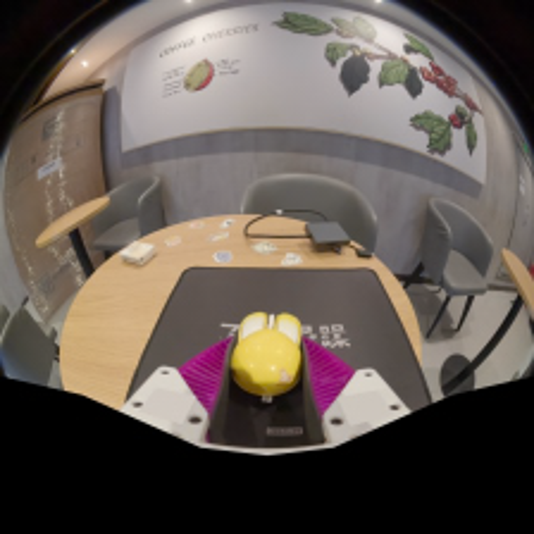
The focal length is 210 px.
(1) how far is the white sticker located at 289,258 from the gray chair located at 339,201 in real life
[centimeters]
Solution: 81
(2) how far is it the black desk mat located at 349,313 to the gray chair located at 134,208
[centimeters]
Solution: 184
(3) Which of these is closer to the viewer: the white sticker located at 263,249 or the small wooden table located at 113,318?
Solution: small wooden table
